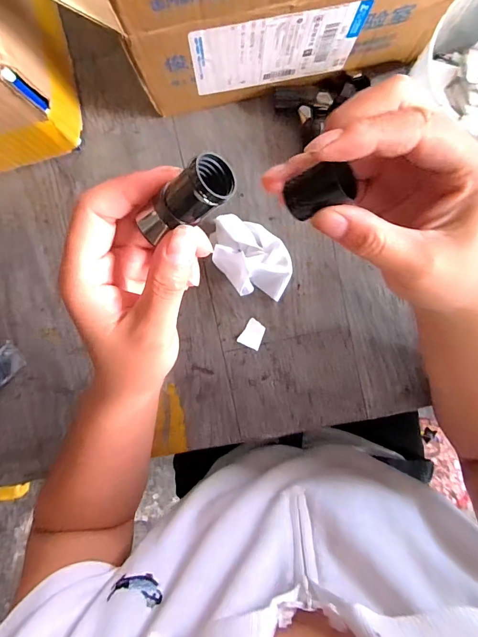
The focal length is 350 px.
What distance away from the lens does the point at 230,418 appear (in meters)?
0.354

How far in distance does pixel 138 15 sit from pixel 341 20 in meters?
0.142

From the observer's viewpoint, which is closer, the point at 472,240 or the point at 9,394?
the point at 472,240

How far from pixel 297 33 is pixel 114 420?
307mm

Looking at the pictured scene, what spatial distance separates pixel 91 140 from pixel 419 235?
0.318 m

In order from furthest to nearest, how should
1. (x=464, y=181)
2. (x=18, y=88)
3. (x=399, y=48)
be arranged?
(x=399, y=48), (x=18, y=88), (x=464, y=181)

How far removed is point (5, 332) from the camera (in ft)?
1.141

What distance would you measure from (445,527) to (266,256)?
0.844 feet

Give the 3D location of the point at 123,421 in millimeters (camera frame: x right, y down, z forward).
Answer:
(-79, 71, 241)

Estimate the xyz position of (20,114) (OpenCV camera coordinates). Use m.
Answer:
(-0.168, -0.156, 0.269)

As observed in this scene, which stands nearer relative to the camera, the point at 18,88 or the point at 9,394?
the point at 18,88

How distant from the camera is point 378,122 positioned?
0.143m

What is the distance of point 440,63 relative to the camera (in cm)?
31.4

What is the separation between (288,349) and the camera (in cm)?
34.6

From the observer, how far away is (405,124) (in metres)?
0.142

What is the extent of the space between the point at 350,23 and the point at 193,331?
278mm

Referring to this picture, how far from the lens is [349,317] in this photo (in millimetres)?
344

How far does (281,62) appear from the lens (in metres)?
0.289

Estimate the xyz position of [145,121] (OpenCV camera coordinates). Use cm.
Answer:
(-9.1, -19.1, 33.9)

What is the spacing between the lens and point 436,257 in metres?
0.167

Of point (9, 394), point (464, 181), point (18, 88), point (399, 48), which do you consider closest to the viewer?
point (464, 181)

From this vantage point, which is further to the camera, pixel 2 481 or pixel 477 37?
pixel 2 481

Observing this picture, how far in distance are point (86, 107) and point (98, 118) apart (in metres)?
0.016
